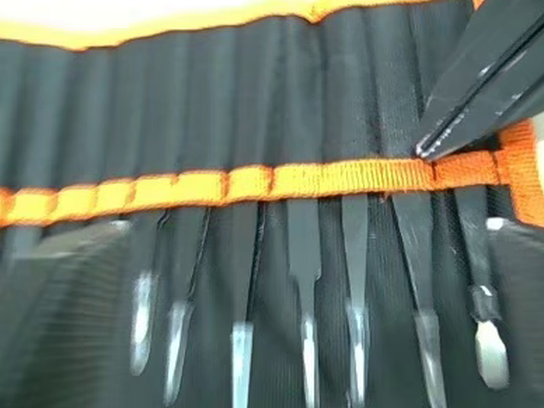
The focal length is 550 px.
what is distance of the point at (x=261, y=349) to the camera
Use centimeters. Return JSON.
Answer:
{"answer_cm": 16.0}
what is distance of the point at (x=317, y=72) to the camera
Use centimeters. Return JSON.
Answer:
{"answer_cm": 18.1}
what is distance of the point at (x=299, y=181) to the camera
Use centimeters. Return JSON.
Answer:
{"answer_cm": 16.7}
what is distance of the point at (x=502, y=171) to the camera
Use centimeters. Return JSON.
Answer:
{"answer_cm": 15.7}
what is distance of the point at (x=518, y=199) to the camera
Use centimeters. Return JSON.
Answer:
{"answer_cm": 15.3}
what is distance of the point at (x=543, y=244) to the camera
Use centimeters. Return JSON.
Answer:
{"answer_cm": 8.8}
